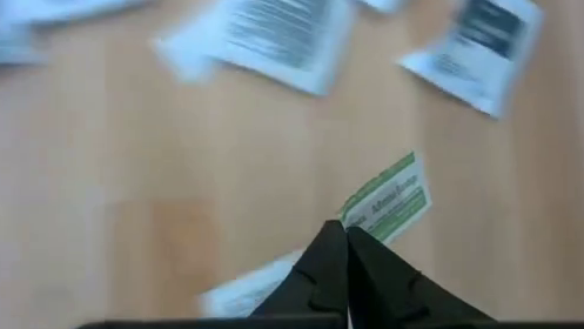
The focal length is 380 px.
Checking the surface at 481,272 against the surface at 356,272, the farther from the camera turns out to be the surface at 481,272.
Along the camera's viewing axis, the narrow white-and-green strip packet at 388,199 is 16.0 centimetres out.
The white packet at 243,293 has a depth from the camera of 15.5 centimetres.
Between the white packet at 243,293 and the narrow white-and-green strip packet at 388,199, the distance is 7.2 centimetres.
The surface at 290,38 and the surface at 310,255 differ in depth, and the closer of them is the surface at 310,255.
